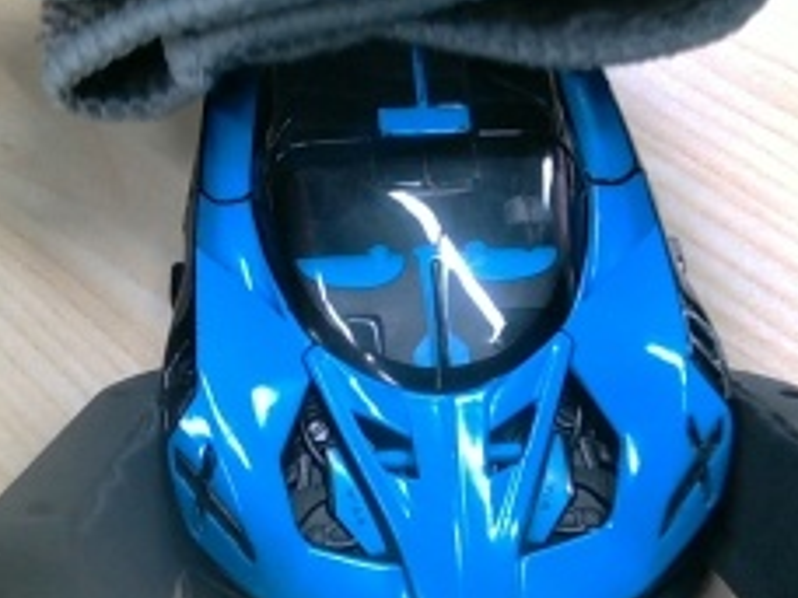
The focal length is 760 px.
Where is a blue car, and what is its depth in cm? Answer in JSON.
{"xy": [446, 379], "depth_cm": 7.9}
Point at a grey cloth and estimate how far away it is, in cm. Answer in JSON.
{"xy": [159, 19], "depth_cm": 9.2}
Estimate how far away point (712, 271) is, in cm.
12.7
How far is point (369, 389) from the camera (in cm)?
7.8
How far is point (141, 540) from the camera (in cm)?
7.5
